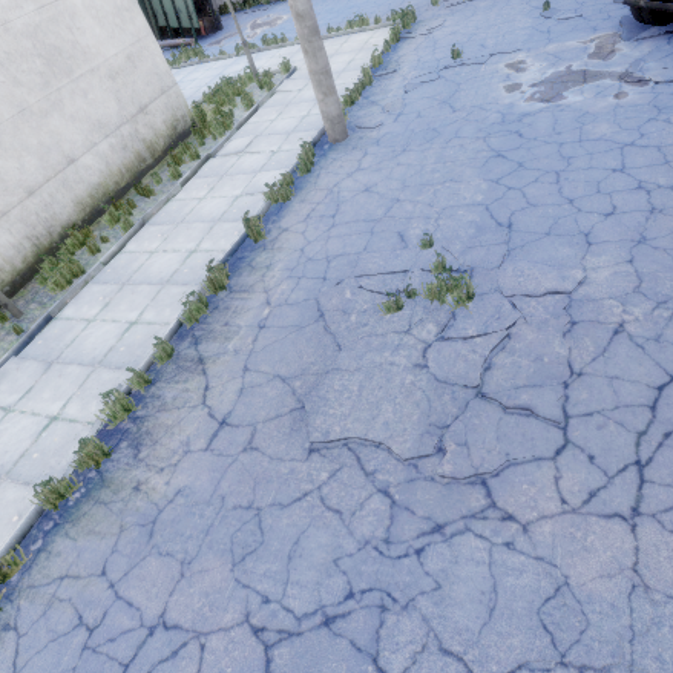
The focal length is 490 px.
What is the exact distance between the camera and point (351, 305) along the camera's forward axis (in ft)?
23.9

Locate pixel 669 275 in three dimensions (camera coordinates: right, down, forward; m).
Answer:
(4.25, -0.78, 6.00)

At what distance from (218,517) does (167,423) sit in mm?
1784

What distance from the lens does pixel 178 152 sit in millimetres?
13245

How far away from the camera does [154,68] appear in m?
13.7

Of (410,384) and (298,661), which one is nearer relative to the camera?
(298,661)

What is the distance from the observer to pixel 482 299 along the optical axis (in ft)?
21.9

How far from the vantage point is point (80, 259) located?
11.1 metres

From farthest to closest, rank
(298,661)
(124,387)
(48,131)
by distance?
(48,131) → (124,387) → (298,661)

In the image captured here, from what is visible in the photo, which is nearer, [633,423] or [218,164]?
[633,423]

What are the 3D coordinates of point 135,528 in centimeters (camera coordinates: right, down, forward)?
(-227, 219, 572)

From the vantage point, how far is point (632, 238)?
665 cm

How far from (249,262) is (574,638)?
734cm

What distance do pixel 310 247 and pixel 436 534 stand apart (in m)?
5.63

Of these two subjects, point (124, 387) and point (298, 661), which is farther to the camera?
point (124, 387)

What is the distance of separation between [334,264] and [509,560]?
5.34 meters

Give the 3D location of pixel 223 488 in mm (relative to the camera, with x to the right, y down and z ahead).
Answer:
(-1291, 1759, 5741)

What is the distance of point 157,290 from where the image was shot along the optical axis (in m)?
9.27

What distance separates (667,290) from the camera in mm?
5839

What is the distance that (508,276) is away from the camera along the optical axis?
6781 millimetres

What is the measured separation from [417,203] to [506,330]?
3.72 m

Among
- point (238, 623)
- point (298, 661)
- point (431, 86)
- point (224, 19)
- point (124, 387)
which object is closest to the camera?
point (298, 661)

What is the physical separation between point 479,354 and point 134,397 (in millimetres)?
4934
